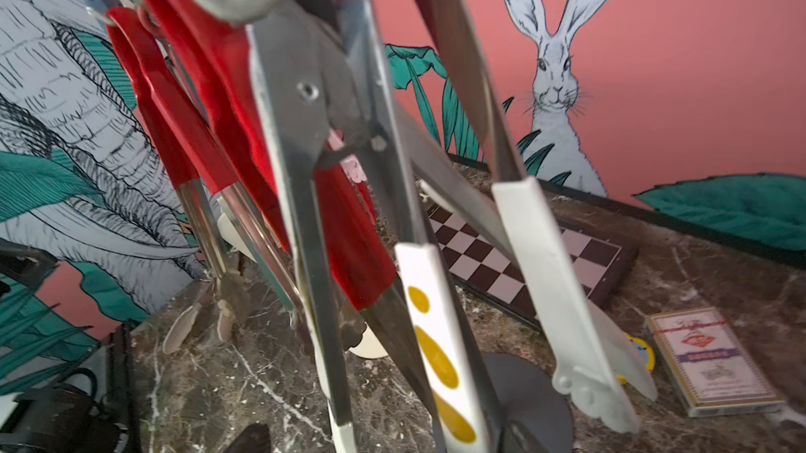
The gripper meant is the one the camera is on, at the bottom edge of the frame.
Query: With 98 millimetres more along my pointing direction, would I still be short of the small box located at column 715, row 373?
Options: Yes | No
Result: Yes
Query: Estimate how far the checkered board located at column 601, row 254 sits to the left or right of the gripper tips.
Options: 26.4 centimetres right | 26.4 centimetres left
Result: 26.4 centimetres right
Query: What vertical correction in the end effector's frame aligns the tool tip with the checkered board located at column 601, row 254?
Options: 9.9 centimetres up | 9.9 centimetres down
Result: 9.9 centimetres down
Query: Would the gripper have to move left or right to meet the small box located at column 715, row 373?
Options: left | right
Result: right
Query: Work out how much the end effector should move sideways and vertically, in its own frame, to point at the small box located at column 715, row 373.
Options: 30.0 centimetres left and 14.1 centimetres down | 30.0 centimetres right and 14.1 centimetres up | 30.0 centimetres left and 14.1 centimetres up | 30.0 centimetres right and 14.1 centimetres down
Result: 30.0 centimetres right and 14.1 centimetres down
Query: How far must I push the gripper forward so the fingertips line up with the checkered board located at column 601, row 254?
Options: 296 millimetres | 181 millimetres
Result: 296 millimetres
